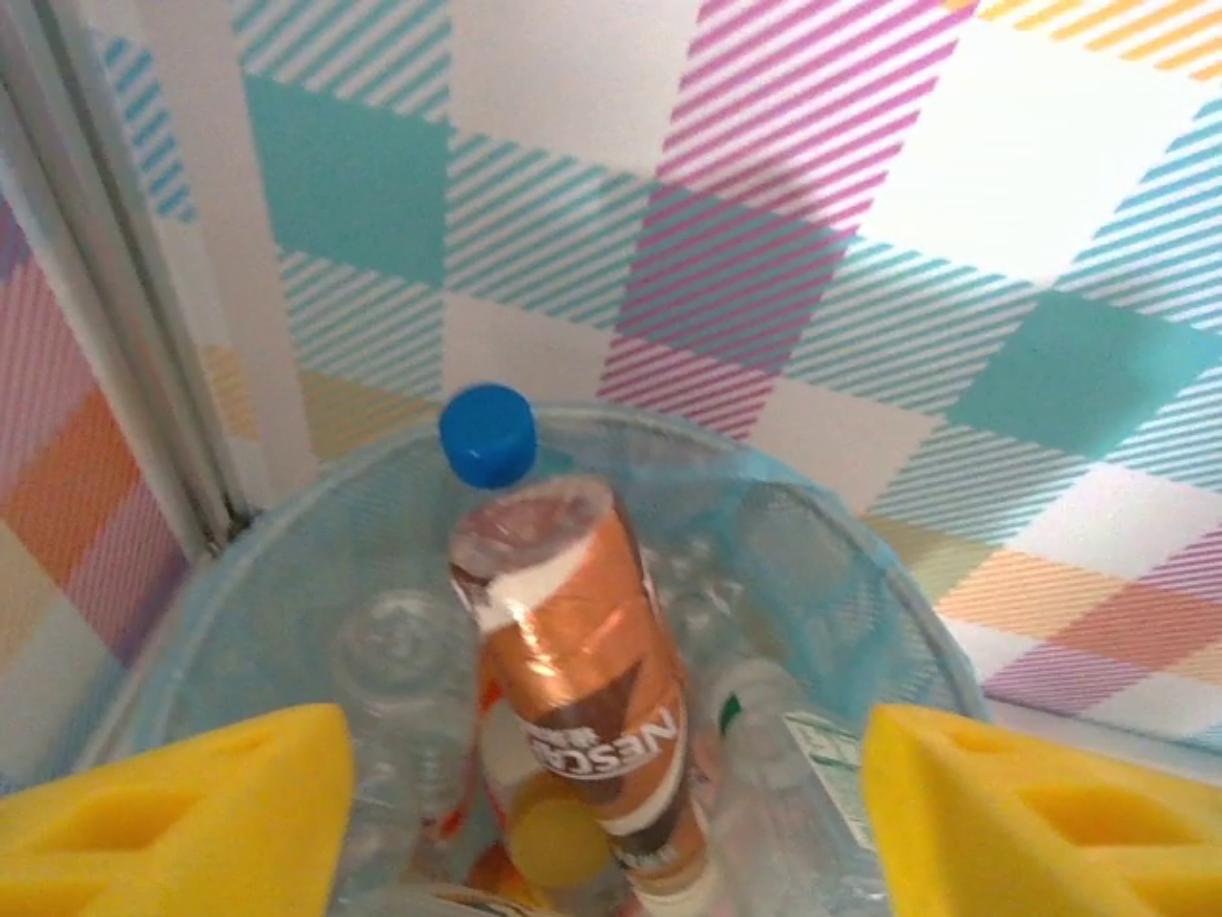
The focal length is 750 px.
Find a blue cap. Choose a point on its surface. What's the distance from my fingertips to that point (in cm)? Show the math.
Where the fingertips would meet: pixel (606, 744), depth: about 9.3 cm
Blue cap: pixel (489, 444), depth: about 22.8 cm
Ahead = object depth - fingertip depth = 22.8 - 9.3 = 13.5 cm
Right of the fingertips: about -3.4 cm
Down from the fingertips: about -4.0 cm
Straight-line distance = sqrt(ahead^2 + right^2 + down^2) = sqrt(13.5^2 + (-3.4)^2 + (-4.0)^2) = 14.5 cm
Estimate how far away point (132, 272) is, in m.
0.370
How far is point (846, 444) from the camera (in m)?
0.411
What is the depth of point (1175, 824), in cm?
6.3
